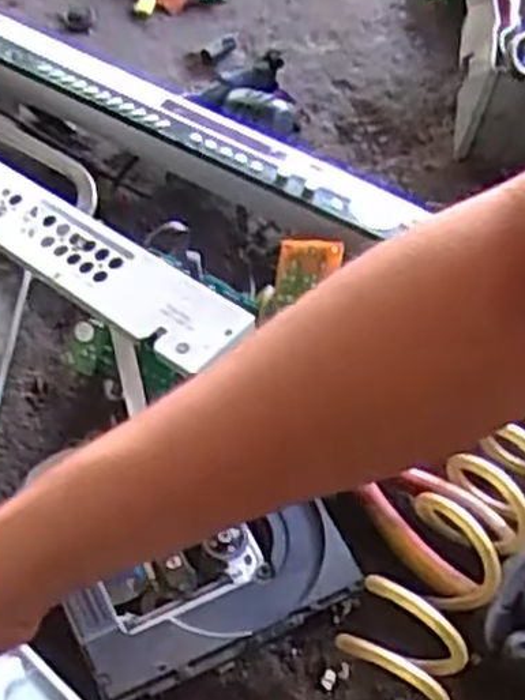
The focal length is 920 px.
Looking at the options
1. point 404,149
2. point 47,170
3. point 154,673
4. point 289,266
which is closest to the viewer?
point 154,673

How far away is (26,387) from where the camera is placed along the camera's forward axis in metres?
0.666

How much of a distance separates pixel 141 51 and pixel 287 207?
24.2cm

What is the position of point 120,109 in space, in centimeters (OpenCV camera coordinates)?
(-11.0, -18.1, 72.9)

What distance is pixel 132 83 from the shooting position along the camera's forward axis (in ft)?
2.416

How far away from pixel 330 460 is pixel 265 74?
477mm

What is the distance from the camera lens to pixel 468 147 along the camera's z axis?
764mm

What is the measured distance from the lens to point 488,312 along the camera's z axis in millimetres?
377

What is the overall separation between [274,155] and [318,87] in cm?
14.3

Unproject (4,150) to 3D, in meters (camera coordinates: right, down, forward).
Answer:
(-0.195, -0.149, 0.708)

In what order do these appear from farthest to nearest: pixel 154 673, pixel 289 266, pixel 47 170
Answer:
pixel 47 170 > pixel 289 266 > pixel 154 673

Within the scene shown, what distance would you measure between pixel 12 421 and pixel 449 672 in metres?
0.342

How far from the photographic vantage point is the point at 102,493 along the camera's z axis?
0.378 meters

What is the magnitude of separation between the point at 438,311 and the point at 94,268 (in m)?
0.293

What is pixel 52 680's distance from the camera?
1.680 feet

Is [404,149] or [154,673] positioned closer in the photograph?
[154,673]

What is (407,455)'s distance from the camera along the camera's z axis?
0.413m

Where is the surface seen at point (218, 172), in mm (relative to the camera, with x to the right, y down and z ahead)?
(-34, -131, 719)

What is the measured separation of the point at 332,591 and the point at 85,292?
0.808ft

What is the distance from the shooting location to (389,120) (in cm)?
83.2

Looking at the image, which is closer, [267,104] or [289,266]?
[289,266]

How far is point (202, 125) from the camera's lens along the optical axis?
0.727 meters
